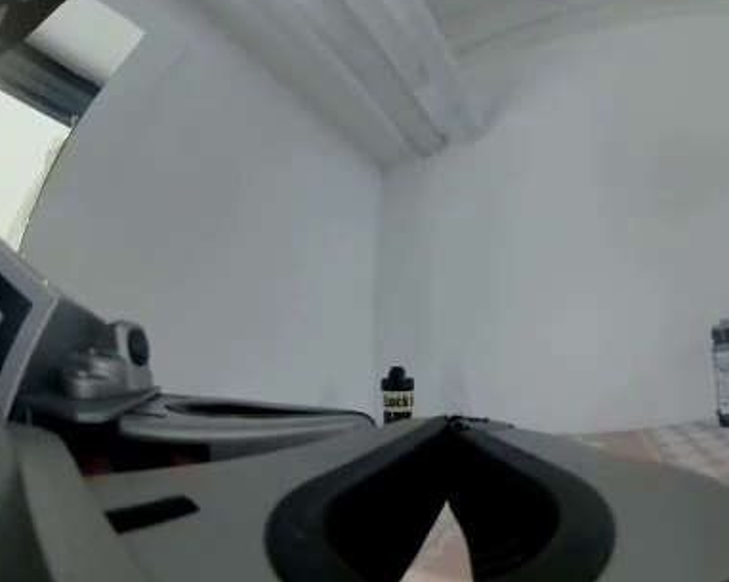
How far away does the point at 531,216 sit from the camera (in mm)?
731

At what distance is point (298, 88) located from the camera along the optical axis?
34.82 inches

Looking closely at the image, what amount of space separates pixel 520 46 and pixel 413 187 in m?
0.811

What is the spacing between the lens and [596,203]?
614mm

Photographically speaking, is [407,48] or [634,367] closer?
[634,367]

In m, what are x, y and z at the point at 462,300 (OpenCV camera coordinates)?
(0.292, 0.031, 0.827)

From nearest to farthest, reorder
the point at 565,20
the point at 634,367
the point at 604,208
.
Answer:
the point at 634,367 → the point at 604,208 → the point at 565,20

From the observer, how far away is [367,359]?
99.8 centimetres

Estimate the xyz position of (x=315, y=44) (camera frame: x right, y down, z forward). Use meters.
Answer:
(-0.199, -0.756, 0.747)

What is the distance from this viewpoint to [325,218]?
3.095 ft

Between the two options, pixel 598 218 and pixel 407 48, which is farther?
pixel 407 48

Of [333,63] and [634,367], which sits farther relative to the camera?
[333,63]

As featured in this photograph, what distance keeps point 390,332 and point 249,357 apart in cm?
44.5

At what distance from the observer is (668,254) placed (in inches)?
18.61

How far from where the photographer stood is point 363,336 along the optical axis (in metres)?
1.004

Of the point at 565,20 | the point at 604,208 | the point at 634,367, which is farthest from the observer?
the point at 565,20

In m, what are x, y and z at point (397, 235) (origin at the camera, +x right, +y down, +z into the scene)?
(0.115, -0.199, 1.018)

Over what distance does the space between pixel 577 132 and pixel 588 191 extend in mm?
230

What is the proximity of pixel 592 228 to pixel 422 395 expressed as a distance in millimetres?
717

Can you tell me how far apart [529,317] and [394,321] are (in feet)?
1.451

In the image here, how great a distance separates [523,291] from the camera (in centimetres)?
71.7

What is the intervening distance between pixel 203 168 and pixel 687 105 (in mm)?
1467

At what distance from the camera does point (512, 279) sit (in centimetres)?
74.2
